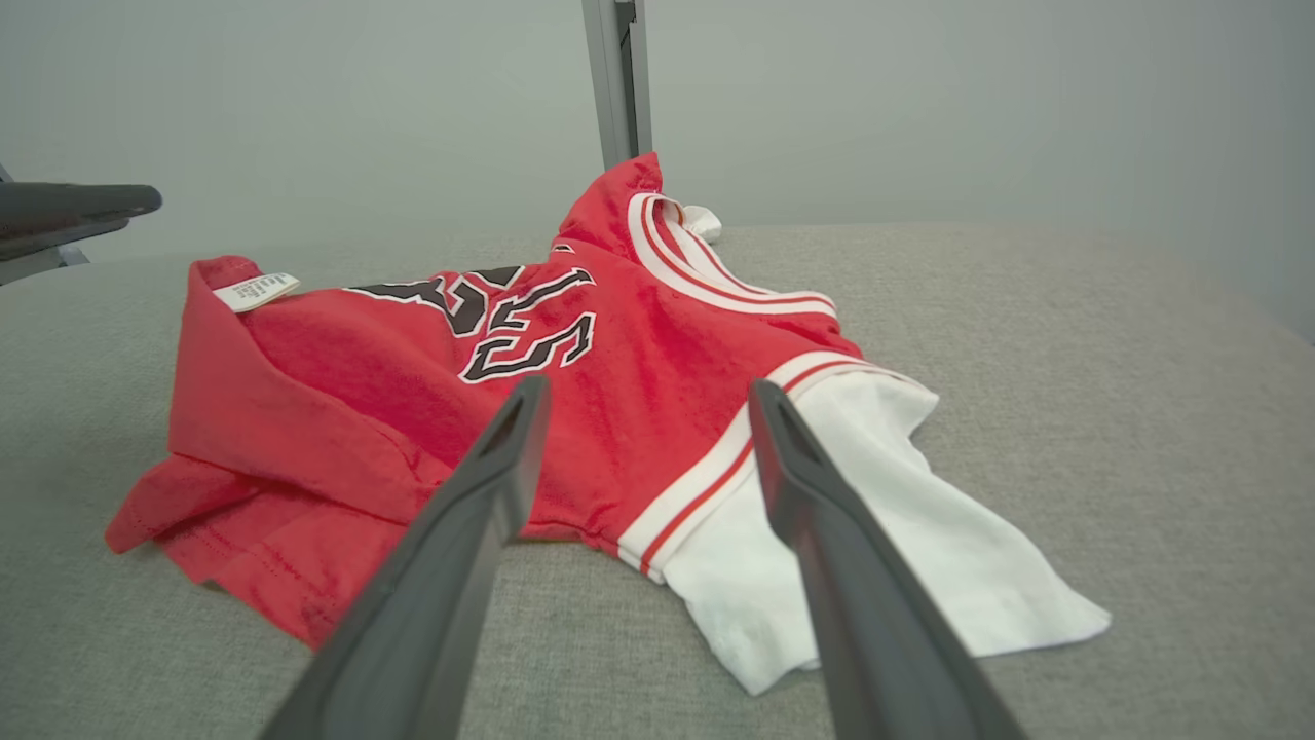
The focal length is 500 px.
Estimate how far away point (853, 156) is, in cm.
59.8
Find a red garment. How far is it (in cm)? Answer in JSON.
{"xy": [344, 383], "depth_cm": 19.9}
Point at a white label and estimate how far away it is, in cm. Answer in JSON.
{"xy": [249, 294], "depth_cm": 20.4}
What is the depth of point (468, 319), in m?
0.254
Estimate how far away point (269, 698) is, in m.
0.149
